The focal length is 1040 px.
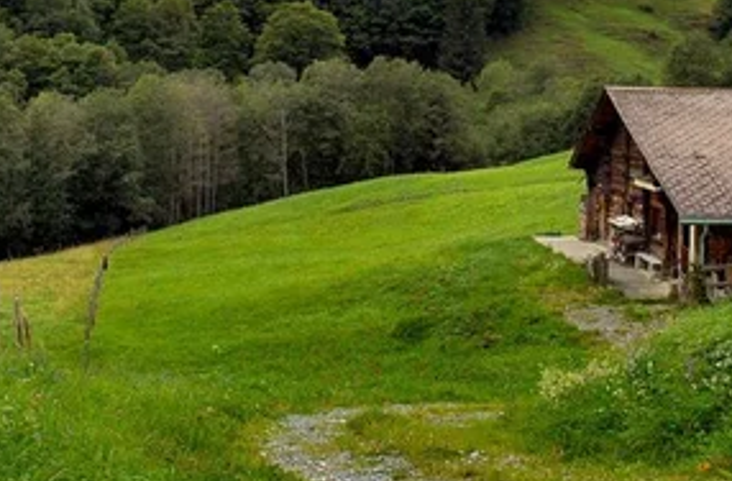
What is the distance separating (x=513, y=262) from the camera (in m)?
38.6

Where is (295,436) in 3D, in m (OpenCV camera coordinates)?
(-1.16, 3.28, 18.20)

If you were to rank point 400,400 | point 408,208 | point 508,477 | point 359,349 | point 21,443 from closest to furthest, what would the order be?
point 21,443, point 508,477, point 400,400, point 359,349, point 408,208

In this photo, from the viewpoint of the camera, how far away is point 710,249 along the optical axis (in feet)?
109

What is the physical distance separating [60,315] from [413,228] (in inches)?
760

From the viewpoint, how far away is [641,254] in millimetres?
37776

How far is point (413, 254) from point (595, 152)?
8810 mm

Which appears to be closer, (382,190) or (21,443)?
(21,443)

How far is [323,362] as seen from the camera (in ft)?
99.7

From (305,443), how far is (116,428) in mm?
5275

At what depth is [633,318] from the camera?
31150 millimetres

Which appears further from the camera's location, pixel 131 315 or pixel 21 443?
pixel 131 315

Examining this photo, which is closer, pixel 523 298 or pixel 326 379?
pixel 326 379

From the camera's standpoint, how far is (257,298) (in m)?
40.7

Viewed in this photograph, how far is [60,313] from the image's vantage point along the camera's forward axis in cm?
4232

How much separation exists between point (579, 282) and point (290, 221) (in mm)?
33053

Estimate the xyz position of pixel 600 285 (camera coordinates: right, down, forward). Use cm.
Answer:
(792, 151, 3494)

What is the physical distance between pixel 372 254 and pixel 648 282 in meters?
15.8

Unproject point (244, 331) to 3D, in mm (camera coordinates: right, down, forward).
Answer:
(-3992, 2974, 35652)

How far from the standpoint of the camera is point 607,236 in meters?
41.6

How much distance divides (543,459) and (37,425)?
746 centimetres

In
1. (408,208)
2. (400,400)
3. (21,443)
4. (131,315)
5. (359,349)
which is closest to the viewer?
(21,443)

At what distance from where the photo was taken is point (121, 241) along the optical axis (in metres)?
73.7
